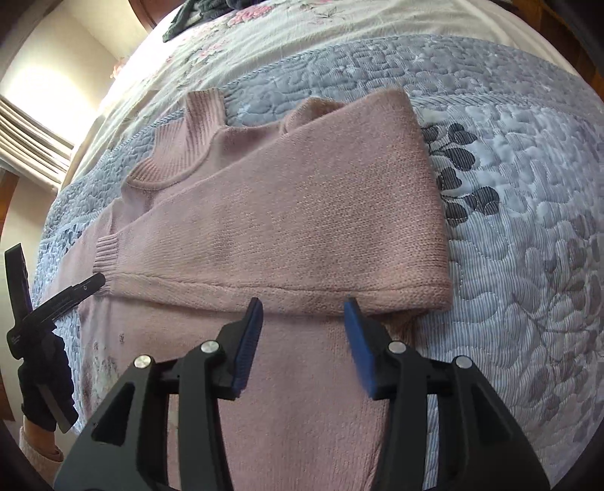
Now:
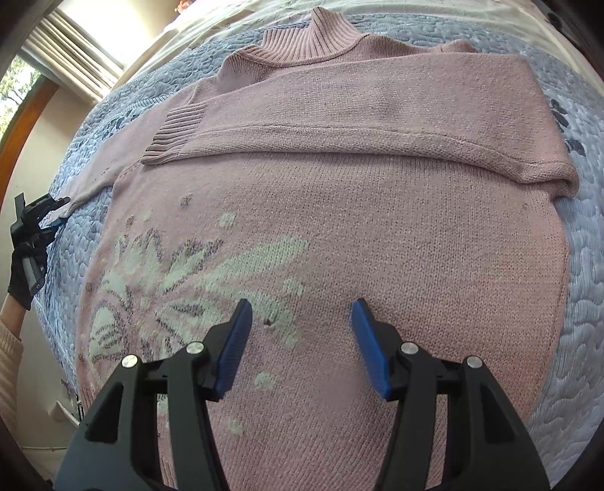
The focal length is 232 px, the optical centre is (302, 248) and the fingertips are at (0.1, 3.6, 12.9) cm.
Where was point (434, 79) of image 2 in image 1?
[266, 189]
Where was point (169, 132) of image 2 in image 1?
[101, 264]
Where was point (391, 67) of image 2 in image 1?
[231, 181]
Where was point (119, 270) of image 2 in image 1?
[99, 384]
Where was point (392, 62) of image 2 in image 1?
[232, 171]
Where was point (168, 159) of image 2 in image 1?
[106, 294]
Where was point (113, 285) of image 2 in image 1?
[99, 394]
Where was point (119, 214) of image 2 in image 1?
[88, 338]
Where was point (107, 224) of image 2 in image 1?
[82, 344]
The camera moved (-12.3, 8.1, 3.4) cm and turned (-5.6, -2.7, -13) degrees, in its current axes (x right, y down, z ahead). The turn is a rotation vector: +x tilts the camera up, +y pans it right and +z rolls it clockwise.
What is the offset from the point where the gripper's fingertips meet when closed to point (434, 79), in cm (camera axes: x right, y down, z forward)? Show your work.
Match in image 1: (266, 189)
Lens distortion: too large to triangulate
Depth by eye: about 13.6 cm
Right of the camera: about 11.4 cm
Down from the camera: about -14.6 cm
Offset = (right, down, depth) - fingertips = (11.4, -14.6, 13.6) - (0.1, 3.6, 12.9) = (11.3, -18.2, 0.7) cm
Is that point where the fingertips would close? no
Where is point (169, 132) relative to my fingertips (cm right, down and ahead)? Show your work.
Match in image 1: (101, 264)
Lens distortion: too large to triangulate
Depth by eye: about 22.9 cm
Right of the camera: about -16.7 cm
Down from the camera: about -14.6 cm
Offset = (right, down, depth) - fingertips = (-16.7, -14.6, 22.9) - (0.1, 3.6, 12.9) = (-16.8, -18.2, 10.0) cm
Is that point where the fingertips would close? no
